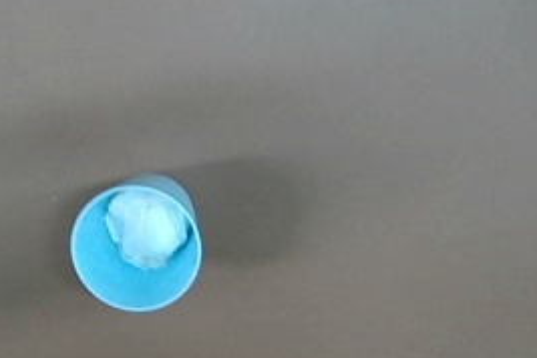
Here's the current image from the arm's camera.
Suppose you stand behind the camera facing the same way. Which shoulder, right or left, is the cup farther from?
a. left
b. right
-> b.
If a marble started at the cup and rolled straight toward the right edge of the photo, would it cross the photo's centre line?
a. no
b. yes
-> b.
